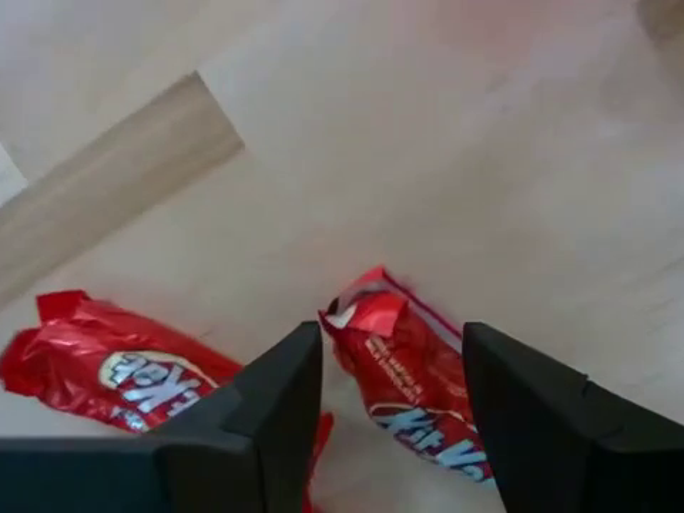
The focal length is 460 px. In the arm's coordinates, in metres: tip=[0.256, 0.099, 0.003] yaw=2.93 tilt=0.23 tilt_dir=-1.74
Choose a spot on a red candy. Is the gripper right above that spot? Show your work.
Red candy: pixel (396, 341)
Spot straight below the gripper: (394, 341)
Gap right in the image ≈ 0.000 m
Gap up in the image ≈ 0.003 m
Image right, in the arm's axes = (cos(yaw), sin(yaw)) = (cos(2.93), sin(2.93)) = (-0.978, 0.210)
Image up, in the arm's axes = (-sin(yaw), cos(yaw)) = (-0.210, -0.978)
Move = gap right × image right + gap up × image up = 0.000 × (-0.978, 0.210) + 0.003 × (-0.210, -0.978) = (-0.001, -0.003) m
New position = tip + move = (0.256, 0.099) + (-0.001, -0.003) = (0.255, 0.096) m
Length of the move = √((-0.001)² + (-0.003)²) = 0.003 m
Lined up (within 0.02 m)? 0.003 < 0.02, so yes
